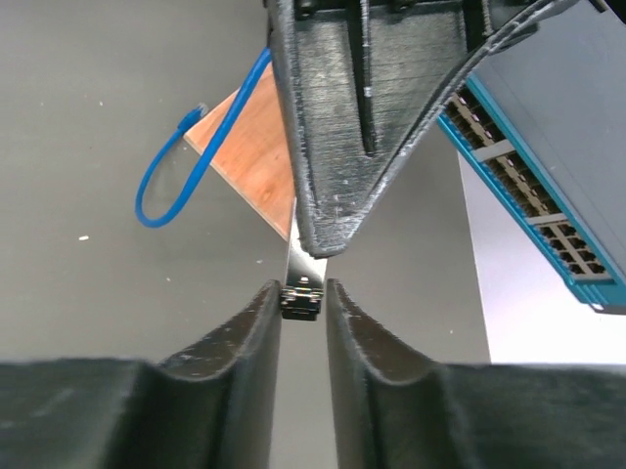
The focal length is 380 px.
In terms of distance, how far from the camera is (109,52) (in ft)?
1.330

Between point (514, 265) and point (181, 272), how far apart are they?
19.54 inches

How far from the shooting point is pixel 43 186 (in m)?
0.360

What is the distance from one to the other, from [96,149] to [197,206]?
0.376ft

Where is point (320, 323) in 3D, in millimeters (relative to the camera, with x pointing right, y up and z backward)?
(10, -110, -488)

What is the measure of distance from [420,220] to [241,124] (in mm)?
311

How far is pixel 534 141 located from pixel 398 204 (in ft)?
1.140

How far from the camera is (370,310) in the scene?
52.9cm

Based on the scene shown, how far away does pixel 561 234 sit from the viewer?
27.1cm

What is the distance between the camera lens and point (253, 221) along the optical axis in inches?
18.16

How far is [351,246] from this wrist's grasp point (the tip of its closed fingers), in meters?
0.384

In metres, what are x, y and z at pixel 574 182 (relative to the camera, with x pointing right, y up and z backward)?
(0.173, 0.037, -0.251)

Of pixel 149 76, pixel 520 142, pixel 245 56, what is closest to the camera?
pixel 520 142

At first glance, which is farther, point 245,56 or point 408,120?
point 245,56

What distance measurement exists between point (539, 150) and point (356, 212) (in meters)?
0.178

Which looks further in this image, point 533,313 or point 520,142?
point 533,313

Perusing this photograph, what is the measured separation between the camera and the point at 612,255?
263mm

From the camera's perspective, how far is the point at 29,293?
0.343 meters

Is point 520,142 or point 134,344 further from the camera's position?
point 134,344

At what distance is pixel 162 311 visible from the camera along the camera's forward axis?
1.302ft

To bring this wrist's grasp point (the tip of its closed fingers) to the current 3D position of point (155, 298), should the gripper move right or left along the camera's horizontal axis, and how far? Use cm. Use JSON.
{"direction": "left", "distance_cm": 16.0}

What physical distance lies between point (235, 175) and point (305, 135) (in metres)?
0.346

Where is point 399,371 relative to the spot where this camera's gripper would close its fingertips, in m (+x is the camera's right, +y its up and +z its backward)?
(0.020, -0.006, 0.075)

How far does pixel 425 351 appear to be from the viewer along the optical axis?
1.875 feet

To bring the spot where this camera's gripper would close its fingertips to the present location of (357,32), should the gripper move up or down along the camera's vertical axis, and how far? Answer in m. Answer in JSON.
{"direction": "up", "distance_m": 0.079}

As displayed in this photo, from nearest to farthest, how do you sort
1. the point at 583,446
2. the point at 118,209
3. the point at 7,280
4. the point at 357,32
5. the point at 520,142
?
1. the point at 583,446
2. the point at 357,32
3. the point at 520,142
4. the point at 7,280
5. the point at 118,209

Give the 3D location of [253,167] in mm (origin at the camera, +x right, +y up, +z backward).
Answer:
(-71, 84, -461)
